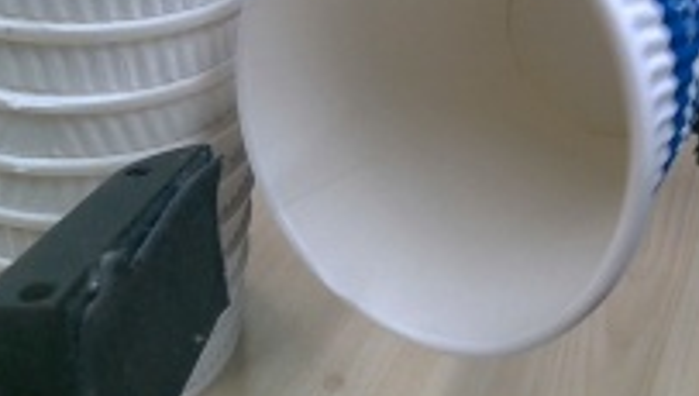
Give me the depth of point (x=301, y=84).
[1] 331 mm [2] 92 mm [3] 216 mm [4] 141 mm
4
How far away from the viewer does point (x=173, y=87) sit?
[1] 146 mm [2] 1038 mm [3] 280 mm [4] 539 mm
1
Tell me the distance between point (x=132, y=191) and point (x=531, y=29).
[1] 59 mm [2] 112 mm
2
